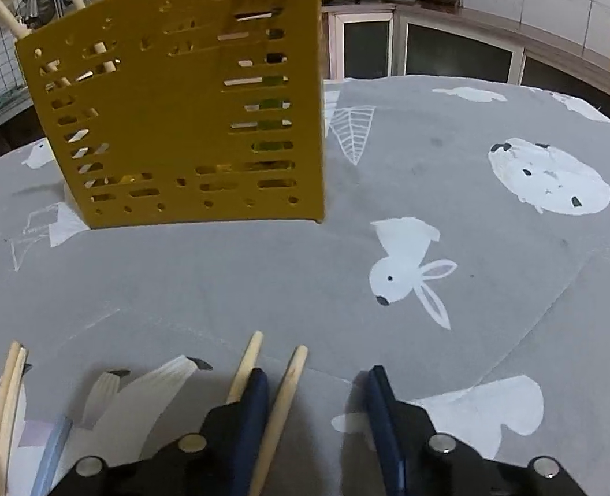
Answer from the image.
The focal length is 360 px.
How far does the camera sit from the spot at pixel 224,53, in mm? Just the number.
130

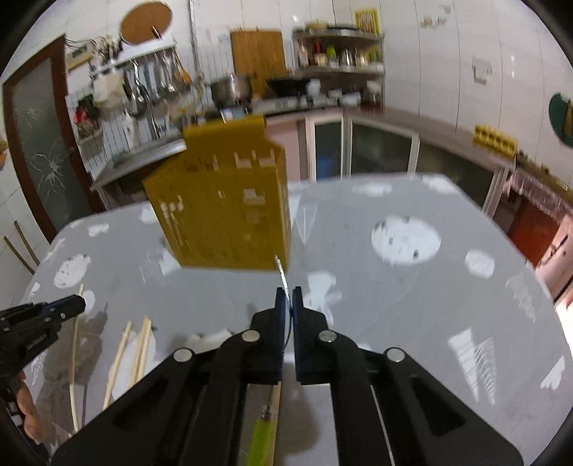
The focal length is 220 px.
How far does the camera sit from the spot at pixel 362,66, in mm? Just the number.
1275

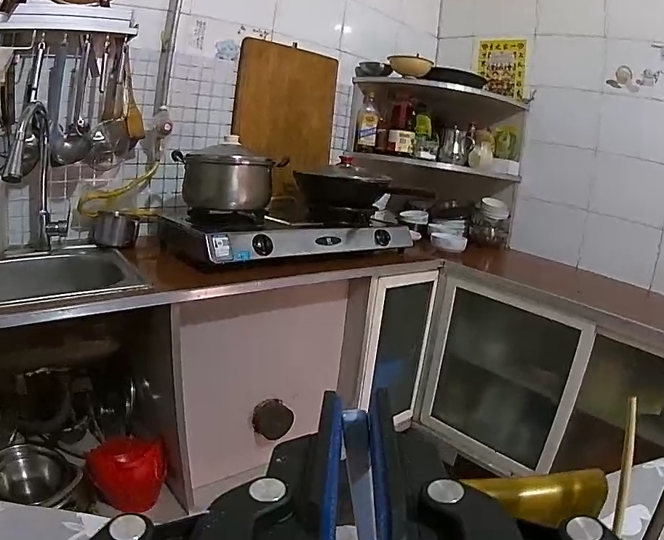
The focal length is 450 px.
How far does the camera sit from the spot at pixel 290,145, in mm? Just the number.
1624

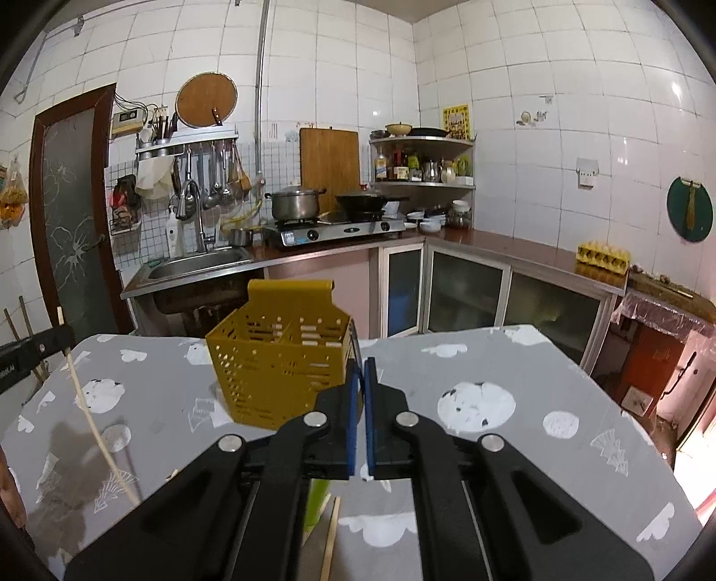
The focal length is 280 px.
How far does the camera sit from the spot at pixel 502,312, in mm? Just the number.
1203

